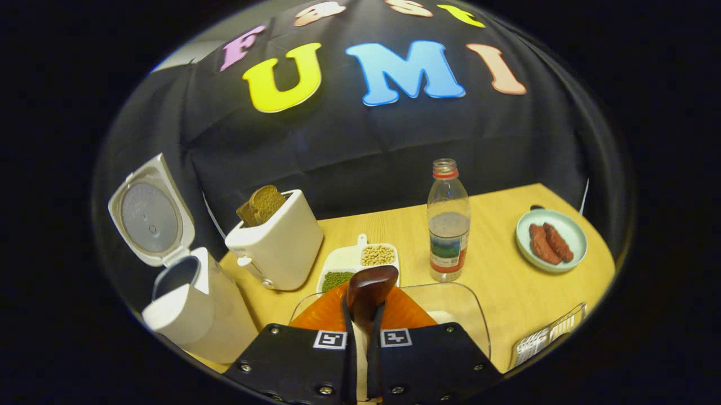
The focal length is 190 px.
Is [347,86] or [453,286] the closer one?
[453,286]

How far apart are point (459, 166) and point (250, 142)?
74.7 cm

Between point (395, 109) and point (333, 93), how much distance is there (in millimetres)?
206

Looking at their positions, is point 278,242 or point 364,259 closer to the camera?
point 278,242

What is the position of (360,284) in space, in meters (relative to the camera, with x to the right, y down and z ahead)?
(-0.001, 0.050, 0.091)

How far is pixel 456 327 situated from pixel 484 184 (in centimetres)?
63.9

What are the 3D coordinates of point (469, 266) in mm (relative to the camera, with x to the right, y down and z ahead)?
(202, 130, 281)

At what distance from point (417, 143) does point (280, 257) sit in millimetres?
512

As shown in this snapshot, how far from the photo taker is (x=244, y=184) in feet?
2.021

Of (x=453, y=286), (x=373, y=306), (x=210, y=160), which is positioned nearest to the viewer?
(x=373, y=306)

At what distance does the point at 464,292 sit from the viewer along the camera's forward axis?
23.3 centimetres

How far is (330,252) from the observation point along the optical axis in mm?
422

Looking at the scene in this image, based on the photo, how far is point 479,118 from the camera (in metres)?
0.442

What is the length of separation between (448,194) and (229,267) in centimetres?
63.2

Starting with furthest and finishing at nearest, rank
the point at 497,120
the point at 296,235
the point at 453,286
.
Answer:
1. the point at 497,120
2. the point at 296,235
3. the point at 453,286

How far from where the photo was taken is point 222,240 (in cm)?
63.6

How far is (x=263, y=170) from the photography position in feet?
1.949

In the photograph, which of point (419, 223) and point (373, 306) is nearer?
point (373, 306)

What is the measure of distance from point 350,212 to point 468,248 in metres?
0.437

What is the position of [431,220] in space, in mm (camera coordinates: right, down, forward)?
(92, 23, 228)

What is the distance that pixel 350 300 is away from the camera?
98 millimetres

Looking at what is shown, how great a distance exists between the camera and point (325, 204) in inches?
25.57

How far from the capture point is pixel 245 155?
0.563 m
